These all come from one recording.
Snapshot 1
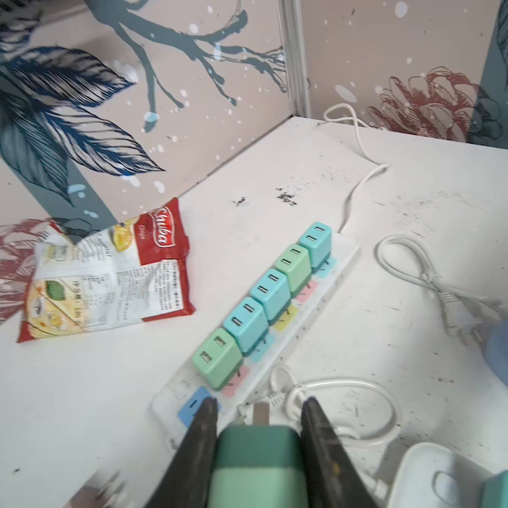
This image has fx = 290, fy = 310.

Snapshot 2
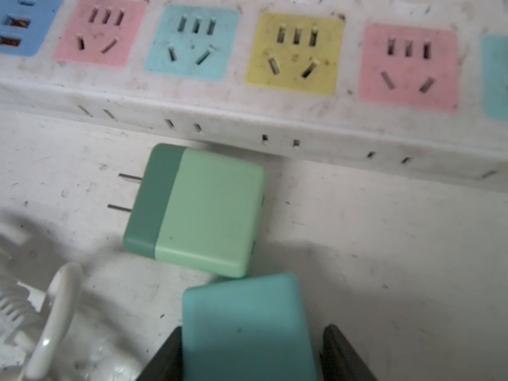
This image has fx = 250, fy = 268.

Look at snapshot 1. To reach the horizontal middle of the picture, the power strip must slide right.
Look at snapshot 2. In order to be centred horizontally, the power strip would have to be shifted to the left.
